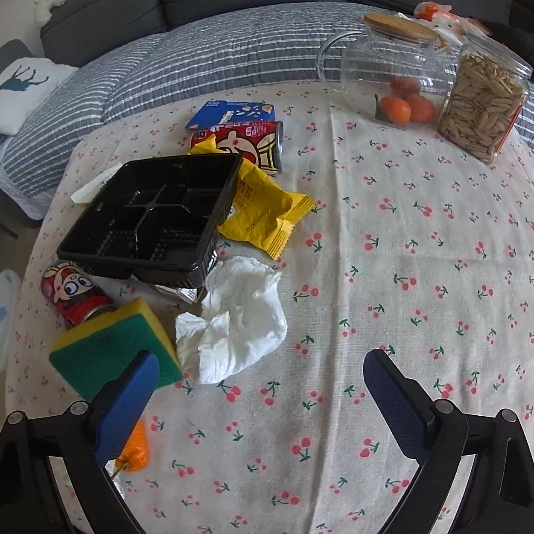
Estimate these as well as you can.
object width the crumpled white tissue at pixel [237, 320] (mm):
60
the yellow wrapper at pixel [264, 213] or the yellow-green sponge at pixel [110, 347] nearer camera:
yellow-green sponge
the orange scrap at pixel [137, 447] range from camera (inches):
6
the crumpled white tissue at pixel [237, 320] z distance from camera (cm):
18
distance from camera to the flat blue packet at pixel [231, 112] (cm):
25
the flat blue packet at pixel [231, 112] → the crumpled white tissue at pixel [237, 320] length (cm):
23
